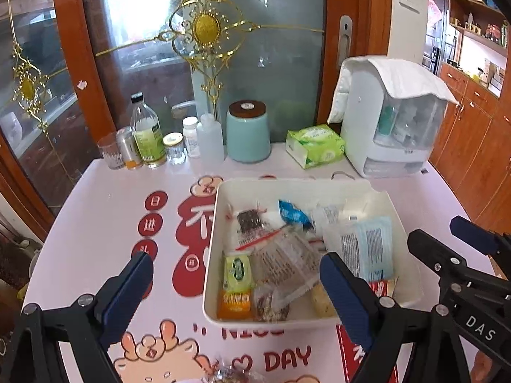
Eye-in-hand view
Question: With the camera looking straight north, which compass direction, east or west, leads from the green-and-orange packet located at (237, 283) toward the green tissue pack?
Answer: East.

Question: Subtracting the camera distance of the light blue packet located at (368, 249) from that of the teal canister, is the result negative or positive?
Answer: Positive.

Question: If the robot collected items in top-down order as shown in the photo, which of the teal canister or the green-and-orange packet located at (237, 283) would be collected later?
Answer: The green-and-orange packet.

Question: If a sensor reports each object's distance from the lens in meters, which reading would be lower, the green-and-orange packet located at (237, 283) or the green tissue pack?
Answer: The green-and-orange packet.

Question: With fake shallow focus locked on the nearest part of the scene, which of the light blue packet located at (368, 249) or the teal canister would look crisper?
Answer: The light blue packet.

Question: To bring the light blue packet located at (368, 249) horizontally closer to the teal canister, is moving it rightward in the image the wrong way?
Answer: Yes.

